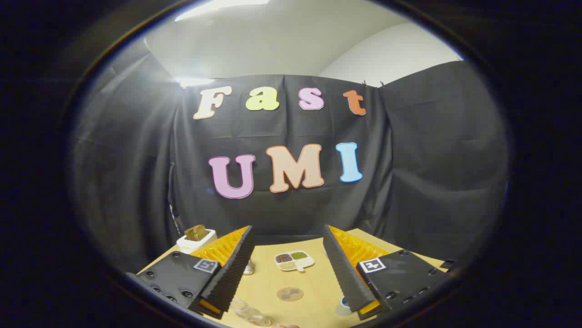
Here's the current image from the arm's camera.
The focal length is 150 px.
[request] Estimate the true distance between the spot at (x=287, y=89) and the white toaster at pixel (x=190, y=246).
A. 1.234m
B. 2.484m
[reply] A.
[request] checking depth order, the spot at (x=240, y=117) or the white toaster at pixel (x=190, y=246) nearer the camera?
A. the spot at (x=240, y=117)
B. the white toaster at pixel (x=190, y=246)
[reply] B.
[request] What's the z-distance of the white divided dish at pixel (x=294, y=261) from the camera?
A. 0.151m
B. 0.273m
C. 0.495m
D. 0.896m
[reply] C.
[request] Distance, the white divided dish at pixel (x=294, y=261) to the spot at (x=390, y=147)?
A. 1.238m
B. 0.638m
[reply] A.
